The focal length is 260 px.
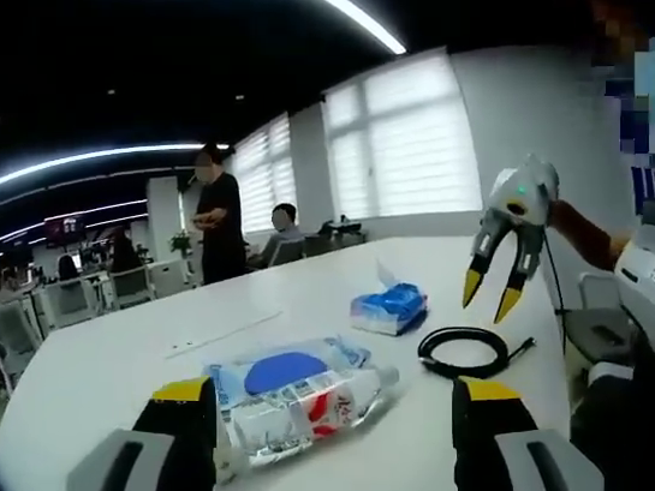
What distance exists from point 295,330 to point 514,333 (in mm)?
403

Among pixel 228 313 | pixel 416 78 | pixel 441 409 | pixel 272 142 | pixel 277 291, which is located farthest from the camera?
pixel 272 142

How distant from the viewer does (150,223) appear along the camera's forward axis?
4.451 metres

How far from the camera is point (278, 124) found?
3736 mm

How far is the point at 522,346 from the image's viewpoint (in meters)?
0.260

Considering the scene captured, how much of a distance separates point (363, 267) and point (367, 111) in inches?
93.28

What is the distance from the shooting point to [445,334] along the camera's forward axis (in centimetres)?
35.2

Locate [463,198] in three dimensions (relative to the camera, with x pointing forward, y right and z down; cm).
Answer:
(207.2, 123.4, -44.9)

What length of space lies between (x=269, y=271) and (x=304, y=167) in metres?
2.615

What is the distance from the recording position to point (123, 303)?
2071 millimetres

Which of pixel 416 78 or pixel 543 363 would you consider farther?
pixel 416 78

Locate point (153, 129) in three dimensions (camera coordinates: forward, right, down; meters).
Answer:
(3.232, -2.955, -2.021)

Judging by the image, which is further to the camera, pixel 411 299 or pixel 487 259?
pixel 411 299

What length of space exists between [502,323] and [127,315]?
106.1 centimetres

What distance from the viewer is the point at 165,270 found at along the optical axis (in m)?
2.755

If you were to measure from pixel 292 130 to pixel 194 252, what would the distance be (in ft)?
7.367

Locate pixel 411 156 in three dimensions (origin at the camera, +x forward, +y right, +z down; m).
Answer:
(2.385, 0.842, -0.917)

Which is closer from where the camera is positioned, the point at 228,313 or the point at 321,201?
the point at 228,313

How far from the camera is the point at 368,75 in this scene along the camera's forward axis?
8.341 ft

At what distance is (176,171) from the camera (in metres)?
4.842

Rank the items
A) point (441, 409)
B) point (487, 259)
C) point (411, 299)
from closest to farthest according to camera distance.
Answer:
point (441, 409)
point (487, 259)
point (411, 299)

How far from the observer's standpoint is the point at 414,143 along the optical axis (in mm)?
2339

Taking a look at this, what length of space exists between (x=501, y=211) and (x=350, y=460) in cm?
31.8
